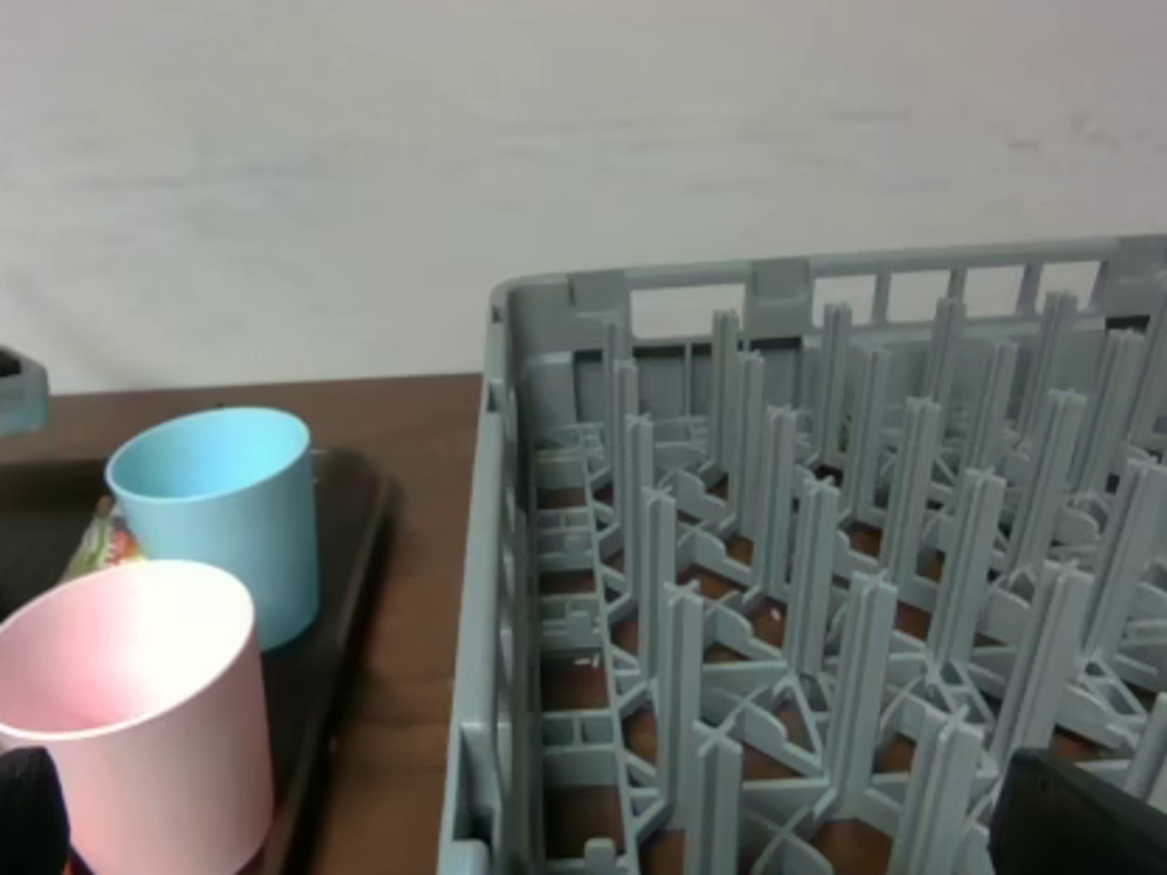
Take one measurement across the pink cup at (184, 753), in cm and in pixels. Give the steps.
Real span: about 10.0 cm
Edge pixels: (66, 587), (255, 852)
Apparent span = sqrt((255 - 66)^2 + (852 - 587)^2) = 325 px
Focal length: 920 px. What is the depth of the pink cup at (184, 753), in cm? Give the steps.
Depth = focal length * real span / apparent span = 920 * 10.0 / 325 = 28.3 cm
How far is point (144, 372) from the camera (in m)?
0.64
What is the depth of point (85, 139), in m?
0.56
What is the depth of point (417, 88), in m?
0.54
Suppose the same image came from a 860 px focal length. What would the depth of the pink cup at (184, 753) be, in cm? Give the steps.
Depth = focal length * real span / apparent span = 860 * 10.0 / 325 = 26.5 cm
